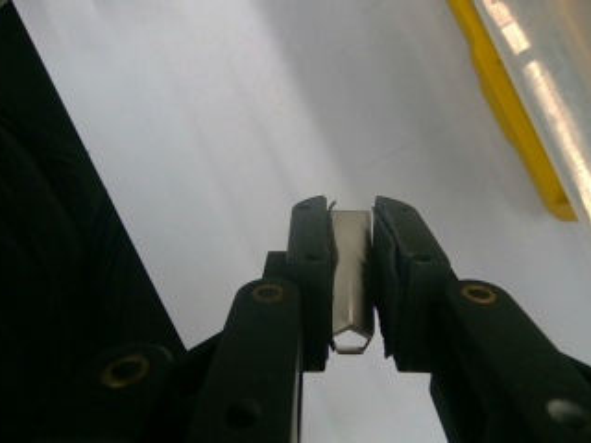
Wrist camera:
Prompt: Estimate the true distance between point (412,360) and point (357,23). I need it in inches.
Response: That's roughly 13 in.

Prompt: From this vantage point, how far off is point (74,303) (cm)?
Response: I'd say 43 cm.

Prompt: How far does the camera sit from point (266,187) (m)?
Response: The camera is 0.35 m from point (266,187).

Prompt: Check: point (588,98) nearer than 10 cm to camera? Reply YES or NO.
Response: NO

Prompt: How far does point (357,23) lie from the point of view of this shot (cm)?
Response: 34 cm, roughly.

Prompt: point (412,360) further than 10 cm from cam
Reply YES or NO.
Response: NO

